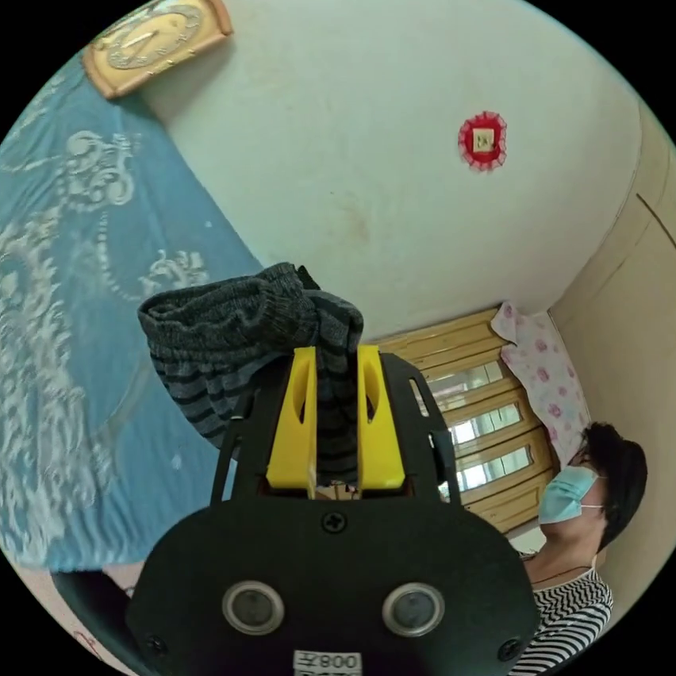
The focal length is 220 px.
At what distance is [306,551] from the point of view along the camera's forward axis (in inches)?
1.46

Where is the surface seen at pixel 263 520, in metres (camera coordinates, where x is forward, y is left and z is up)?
(0.043, 0.019, -0.046)

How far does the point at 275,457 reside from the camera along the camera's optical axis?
0.07 meters

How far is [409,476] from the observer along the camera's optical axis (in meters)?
0.06

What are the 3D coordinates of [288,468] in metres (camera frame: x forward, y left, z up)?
(0.062, 0.016, -0.041)

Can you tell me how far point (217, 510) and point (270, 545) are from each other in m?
0.02

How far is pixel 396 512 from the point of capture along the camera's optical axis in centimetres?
4.5

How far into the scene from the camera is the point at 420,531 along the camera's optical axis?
0.132 ft

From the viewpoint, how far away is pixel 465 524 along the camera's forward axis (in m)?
0.04

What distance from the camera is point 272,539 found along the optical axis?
3.9 centimetres

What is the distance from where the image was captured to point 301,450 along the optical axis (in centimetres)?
6.7

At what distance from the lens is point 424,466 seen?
0.203ft

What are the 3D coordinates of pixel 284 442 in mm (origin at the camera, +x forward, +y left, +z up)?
(70, 18, -35)
